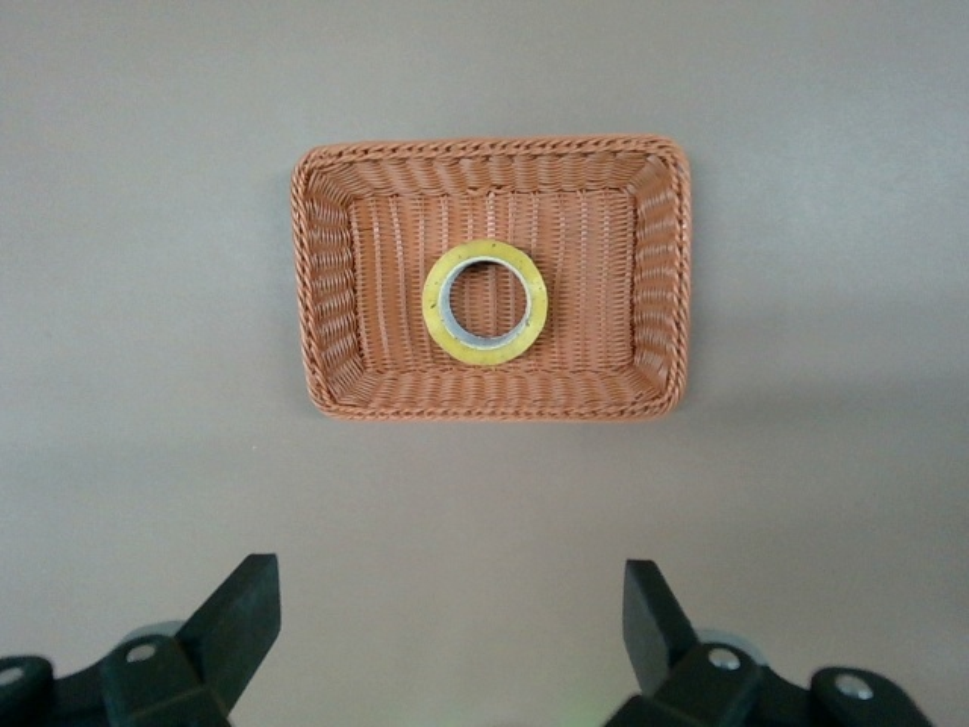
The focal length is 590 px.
Operator: Which is wider in real life, the basket seen at 594,205 or the yellowish tape roll seen at 473,349?
Robot: the basket
Operator: To bring the yellowish tape roll seen at 473,349 over to the basket seen at 594,205, does the robot need to move it down or up in the image?
Robot: up
